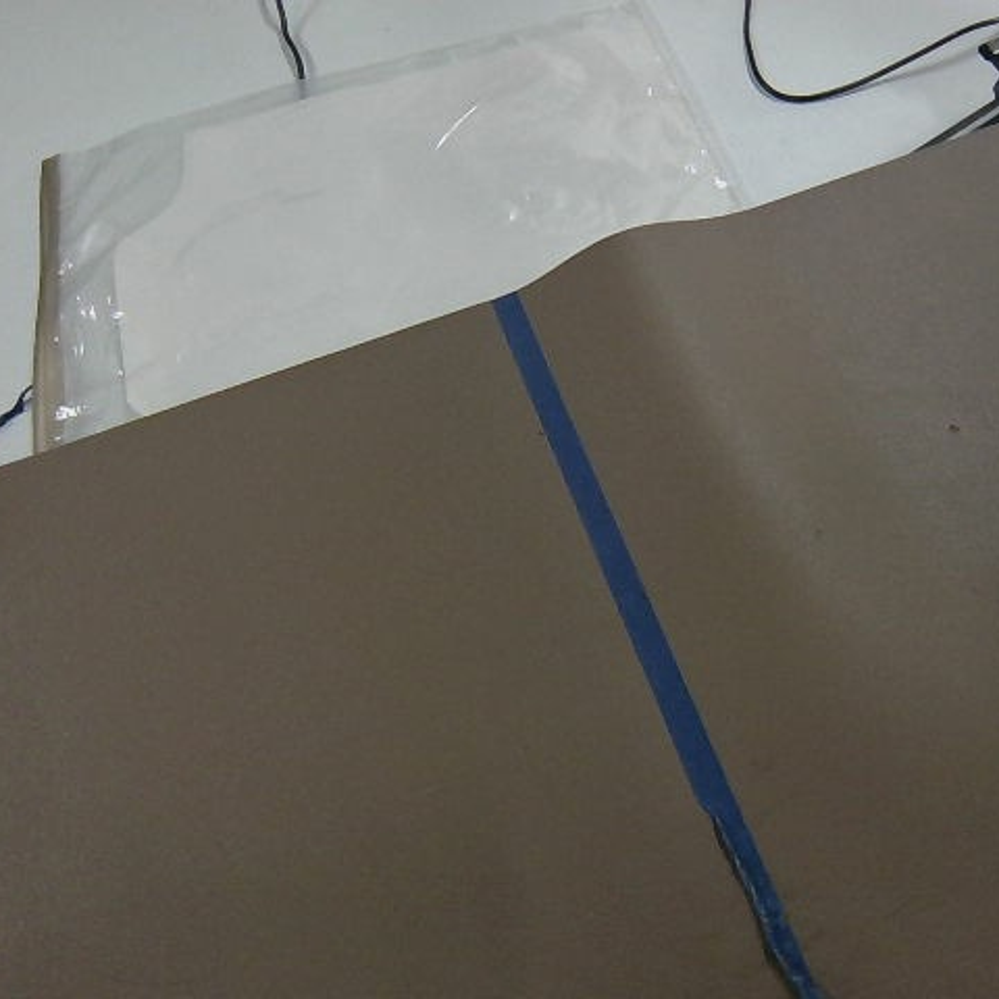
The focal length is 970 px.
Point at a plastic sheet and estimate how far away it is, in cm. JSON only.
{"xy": [250, 238], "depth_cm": 52.9}
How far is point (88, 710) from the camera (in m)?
0.30
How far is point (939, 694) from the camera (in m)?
0.28
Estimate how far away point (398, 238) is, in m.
0.52
